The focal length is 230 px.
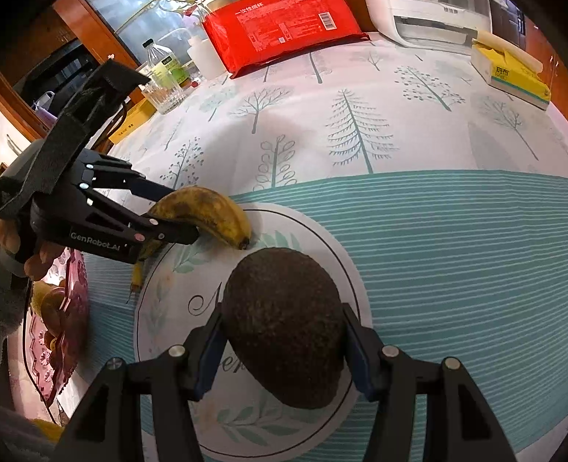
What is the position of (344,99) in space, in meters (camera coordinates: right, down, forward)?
(0.069, -0.152, 0.221)

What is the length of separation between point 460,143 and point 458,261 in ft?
0.39

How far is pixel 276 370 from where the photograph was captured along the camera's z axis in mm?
78

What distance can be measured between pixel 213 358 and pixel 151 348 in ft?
0.40

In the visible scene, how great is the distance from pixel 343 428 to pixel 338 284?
3.54 inches

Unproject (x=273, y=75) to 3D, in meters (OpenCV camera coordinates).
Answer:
(-0.017, -0.270, 0.320)

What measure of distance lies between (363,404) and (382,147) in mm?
190

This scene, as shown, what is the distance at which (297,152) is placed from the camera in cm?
19.8

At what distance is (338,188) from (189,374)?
151 mm

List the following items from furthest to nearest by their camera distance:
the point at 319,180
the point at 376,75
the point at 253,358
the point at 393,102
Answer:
the point at 376,75 > the point at 393,102 > the point at 319,180 > the point at 253,358

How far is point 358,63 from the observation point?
0.27m

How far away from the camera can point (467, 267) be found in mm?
106

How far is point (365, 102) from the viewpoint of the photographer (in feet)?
0.68

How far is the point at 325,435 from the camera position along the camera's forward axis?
87mm

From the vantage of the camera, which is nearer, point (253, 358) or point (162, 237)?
point (253, 358)

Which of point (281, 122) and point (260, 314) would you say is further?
point (281, 122)

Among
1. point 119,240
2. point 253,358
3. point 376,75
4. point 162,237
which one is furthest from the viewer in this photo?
point 376,75

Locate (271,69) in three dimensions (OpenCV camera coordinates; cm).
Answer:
(-2.2, -30.4, 34.1)

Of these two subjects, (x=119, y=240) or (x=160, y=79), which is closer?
(x=119, y=240)

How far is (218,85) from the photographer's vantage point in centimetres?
38.8

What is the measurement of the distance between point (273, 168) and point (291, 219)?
0.06 metres

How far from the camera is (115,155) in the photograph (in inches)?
17.89

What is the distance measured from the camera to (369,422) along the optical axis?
0.09 meters
